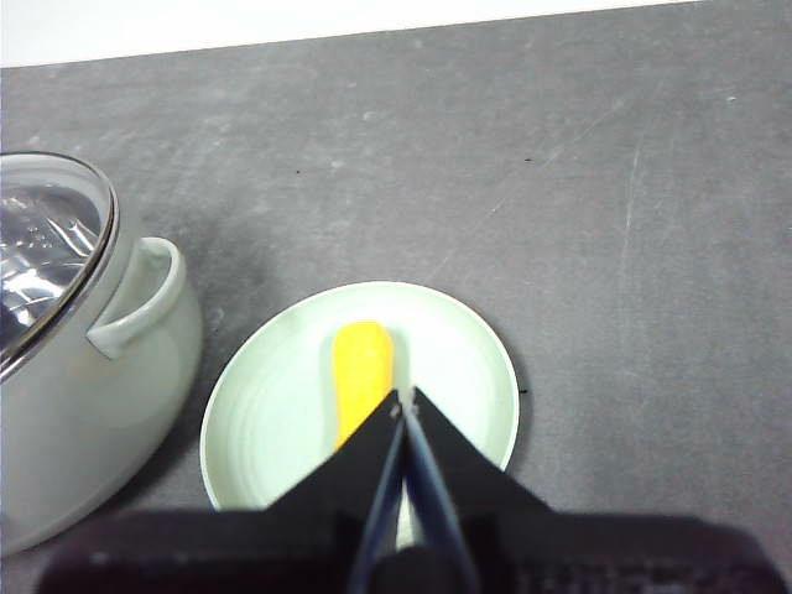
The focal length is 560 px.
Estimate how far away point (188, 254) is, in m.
0.503
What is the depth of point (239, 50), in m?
0.761
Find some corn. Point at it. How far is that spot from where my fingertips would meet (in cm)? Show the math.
Where the fingertips would meet: pixel (405, 402), depth ~ 13.4 cm
Corn: pixel (361, 378), depth ~ 34.2 cm
Ahead = object depth - fingertip depth = 34.2 - 13.4 = 20.8 cm
Right of the fingertips ~ -2.7 cm
Down from the fingertips ~ 2.5 cm
Distance = sqrt(ahead**2 + right**2 + down**2) = sqrt(20.8**2 + (-2.7)**2 + 2.5**2) = 21.1 cm
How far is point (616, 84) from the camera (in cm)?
56.8
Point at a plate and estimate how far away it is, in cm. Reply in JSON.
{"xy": [464, 359], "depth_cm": 37.6}
